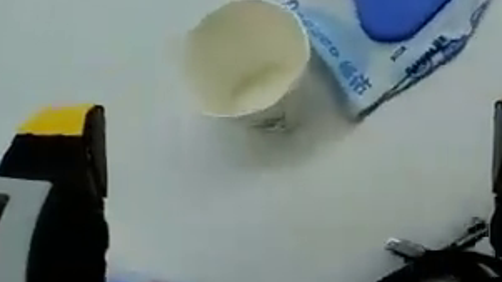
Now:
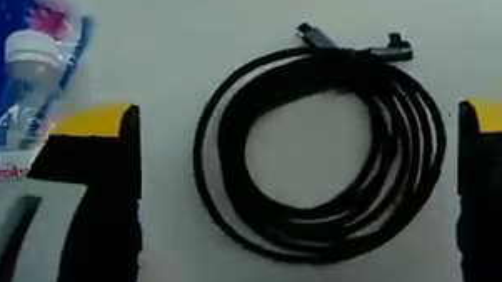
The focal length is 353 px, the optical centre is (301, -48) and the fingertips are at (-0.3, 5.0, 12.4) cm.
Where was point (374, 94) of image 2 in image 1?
[467, 274]
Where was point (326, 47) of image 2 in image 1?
[419, 254]
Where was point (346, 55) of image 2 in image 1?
[437, 254]
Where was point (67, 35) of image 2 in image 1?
out of view
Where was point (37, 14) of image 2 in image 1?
out of view
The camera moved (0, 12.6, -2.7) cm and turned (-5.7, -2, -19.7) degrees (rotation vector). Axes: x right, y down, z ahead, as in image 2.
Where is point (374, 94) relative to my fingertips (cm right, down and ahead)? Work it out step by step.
In image 1: (467, 274)
Lens distortion: too large to triangulate
Depth ≈ 16.6 cm
Right of the camera ≈ 3.7 cm
Down from the camera ≈ 7.2 cm
Offset = (right, down, depth) - fingertips = (3.7, 7.2, 16.6) - (-0.3, 5.0, 12.4) = (4.0, 2.2, 4.2) cm
Would the fingertips close on that exact spot? no
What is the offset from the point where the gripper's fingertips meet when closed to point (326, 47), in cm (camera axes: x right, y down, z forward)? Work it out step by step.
In image 1: (419, 254)
Lens distortion: too large to triangulate
Depth ≈ 17.6 cm
Right of the camera ≈ 1.3 cm
Down from the camera ≈ 4.9 cm
Offset = (right, down, depth) - fingertips = (1.3, 4.9, 17.6) - (-0.3, 5.0, 12.4) = (1.6, -0.1, 5.2) cm
Would the fingertips close on that exact spot? no
